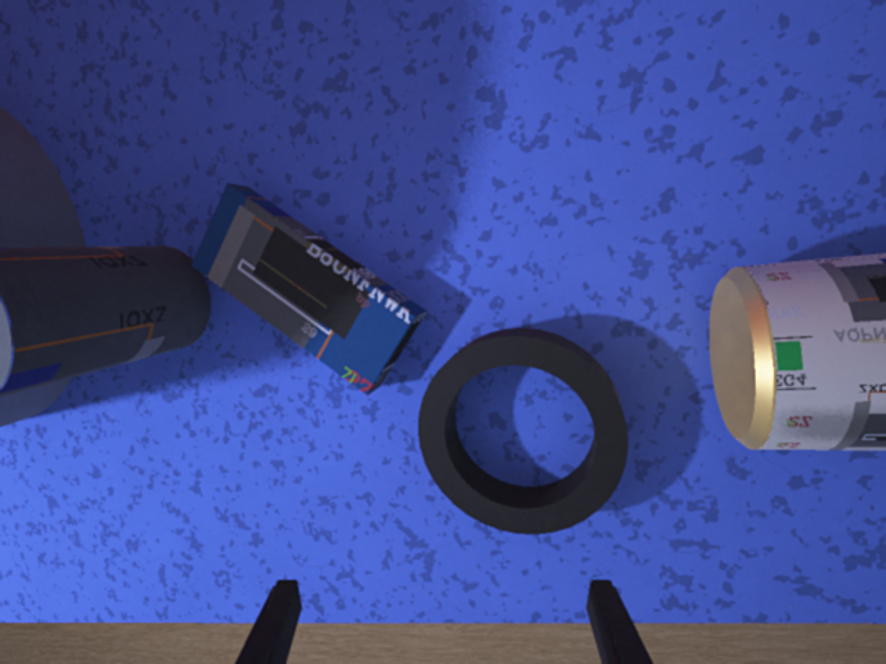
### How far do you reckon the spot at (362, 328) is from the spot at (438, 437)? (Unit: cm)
7 cm.

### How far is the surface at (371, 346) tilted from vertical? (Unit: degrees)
90°.

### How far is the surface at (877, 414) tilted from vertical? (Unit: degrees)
70°.

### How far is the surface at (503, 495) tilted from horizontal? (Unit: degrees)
90°.

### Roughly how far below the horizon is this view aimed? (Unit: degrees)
71°.

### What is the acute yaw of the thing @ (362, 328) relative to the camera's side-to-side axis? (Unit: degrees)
33°.

